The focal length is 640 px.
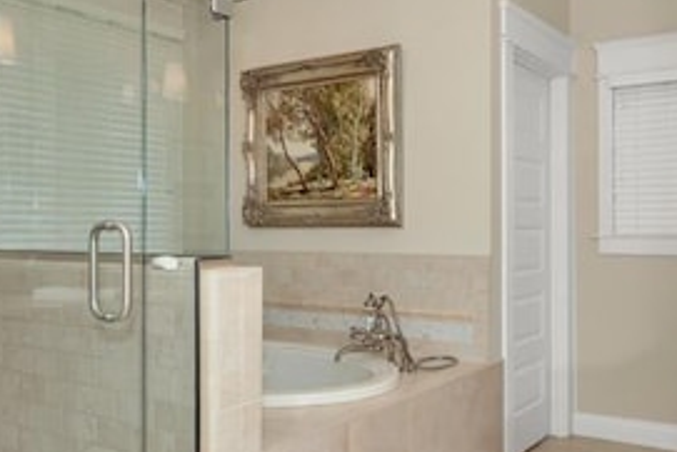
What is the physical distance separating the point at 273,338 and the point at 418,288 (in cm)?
85

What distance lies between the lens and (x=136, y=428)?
1894mm

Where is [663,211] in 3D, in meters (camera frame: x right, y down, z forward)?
(1.81, -0.08, 3.28)

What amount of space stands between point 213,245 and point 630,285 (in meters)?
2.46

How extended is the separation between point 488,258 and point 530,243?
1.96 ft

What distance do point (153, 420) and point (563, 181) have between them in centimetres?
261

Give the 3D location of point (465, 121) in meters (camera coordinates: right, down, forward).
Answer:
(0.63, -0.50, 2.99)

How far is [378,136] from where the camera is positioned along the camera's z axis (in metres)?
3.25

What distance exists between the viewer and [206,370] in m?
1.81

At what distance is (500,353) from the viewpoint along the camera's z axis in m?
2.99

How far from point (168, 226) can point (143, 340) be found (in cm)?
32

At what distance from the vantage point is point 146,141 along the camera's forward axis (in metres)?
1.94

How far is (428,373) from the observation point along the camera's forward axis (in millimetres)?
2807

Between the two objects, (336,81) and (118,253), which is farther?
(336,81)

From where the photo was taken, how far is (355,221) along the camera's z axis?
11.1 feet

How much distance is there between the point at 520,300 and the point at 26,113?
2.32 m

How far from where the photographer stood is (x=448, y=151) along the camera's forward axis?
3.05 metres

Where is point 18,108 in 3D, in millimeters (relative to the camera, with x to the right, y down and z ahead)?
(-1018, -392, 2386)

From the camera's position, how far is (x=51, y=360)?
2142 mm

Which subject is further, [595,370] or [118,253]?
[595,370]
